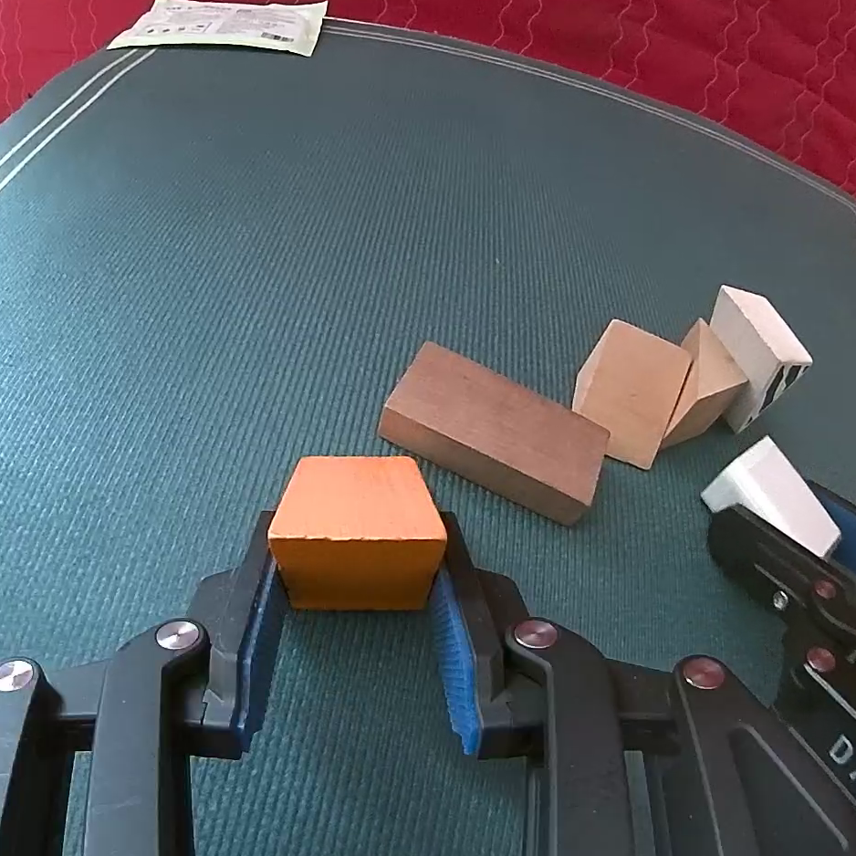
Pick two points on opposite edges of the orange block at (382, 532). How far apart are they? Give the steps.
Physical span ≈ 3.0 cm
Edge pixels: (268, 532), (444, 532)
Apparent span = 444 − 268 = 176 px
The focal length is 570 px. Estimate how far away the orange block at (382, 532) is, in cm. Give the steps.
Depth = focal length × physical span ÷ apparent span = 570 × 3.0 ÷ 176 = 9.7 cm
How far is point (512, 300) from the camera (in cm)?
19.8
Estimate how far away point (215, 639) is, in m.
0.080
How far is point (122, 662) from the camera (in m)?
0.070
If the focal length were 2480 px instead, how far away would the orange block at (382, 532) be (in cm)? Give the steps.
Depth = focal length × physical span ÷ apparent span = 2480 × 3.0 ÷ 176 = 42.3 cm
